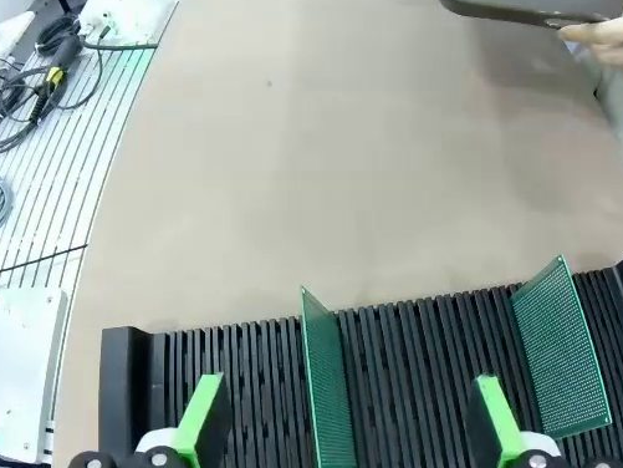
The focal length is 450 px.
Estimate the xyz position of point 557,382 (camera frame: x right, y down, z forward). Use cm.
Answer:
(17.5, 10.4, 27.0)

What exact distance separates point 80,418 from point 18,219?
48.4 cm

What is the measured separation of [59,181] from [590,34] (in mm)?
783

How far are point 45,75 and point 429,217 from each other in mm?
877

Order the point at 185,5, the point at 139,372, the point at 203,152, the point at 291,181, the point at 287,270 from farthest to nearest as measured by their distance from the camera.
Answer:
the point at 185,5, the point at 203,152, the point at 291,181, the point at 287,270, the point at 139,372

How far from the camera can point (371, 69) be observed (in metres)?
0.523

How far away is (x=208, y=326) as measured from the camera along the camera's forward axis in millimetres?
381

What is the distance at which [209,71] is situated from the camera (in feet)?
1.842

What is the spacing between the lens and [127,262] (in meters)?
0.425

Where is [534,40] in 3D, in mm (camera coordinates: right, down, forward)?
(308, -279, 532)

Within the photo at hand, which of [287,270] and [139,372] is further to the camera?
[287,270]

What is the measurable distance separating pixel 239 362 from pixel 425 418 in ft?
0.499

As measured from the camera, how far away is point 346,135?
47.1cm

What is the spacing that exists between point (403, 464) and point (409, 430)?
2.7 centimetres

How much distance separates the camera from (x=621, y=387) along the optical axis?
284mm

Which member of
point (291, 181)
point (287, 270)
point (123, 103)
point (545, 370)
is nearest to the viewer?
point (545, 370)

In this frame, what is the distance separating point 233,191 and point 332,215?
0.357 feet

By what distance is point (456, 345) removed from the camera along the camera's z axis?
0.326 meters

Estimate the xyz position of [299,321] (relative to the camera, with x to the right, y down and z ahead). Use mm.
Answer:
(-10, 71, 356)

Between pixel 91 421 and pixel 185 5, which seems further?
pixel 185 5

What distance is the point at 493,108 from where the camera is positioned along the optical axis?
47.0 cm

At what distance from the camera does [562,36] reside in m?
0.309

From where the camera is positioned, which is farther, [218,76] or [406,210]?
[218,76]
